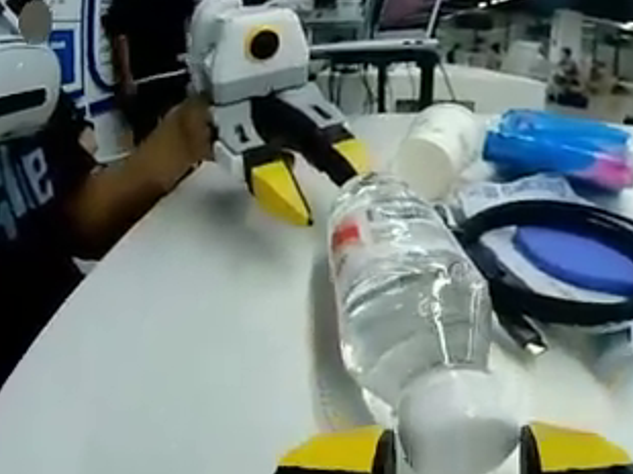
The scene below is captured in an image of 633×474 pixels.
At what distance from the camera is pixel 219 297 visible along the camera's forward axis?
236mm

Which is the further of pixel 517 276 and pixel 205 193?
pixel 205 193

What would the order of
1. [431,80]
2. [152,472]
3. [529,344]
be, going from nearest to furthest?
[152,472] < [529,344] < [431,80]

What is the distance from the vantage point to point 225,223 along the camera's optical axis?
33.3cm

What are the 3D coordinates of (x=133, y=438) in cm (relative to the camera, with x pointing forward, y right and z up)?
(14.6, -7.6, -7.4)

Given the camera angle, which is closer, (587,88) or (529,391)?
(529,391)

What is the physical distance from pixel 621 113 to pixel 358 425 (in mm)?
4963

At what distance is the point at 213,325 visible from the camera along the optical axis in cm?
21.2

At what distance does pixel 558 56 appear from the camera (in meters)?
4.394

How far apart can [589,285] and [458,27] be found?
18.398ft

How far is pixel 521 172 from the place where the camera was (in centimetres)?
33.2

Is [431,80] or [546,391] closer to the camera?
[546,391]

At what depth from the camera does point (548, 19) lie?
14.189 feet

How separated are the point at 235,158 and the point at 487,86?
1.917 meters

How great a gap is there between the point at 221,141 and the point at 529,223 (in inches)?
8.21

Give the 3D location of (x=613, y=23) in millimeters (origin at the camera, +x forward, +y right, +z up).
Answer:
(3827, 3328, 2637)

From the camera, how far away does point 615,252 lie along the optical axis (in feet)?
0.682

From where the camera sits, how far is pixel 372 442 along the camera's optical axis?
0.093 meters

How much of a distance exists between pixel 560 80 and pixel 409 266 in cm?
550.3

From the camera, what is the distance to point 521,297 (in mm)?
168

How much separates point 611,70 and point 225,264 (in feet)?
18.088

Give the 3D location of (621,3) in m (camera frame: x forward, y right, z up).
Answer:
(3.645, 3.357, 2.866)

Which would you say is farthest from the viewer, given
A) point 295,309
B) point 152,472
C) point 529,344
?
point 295,309
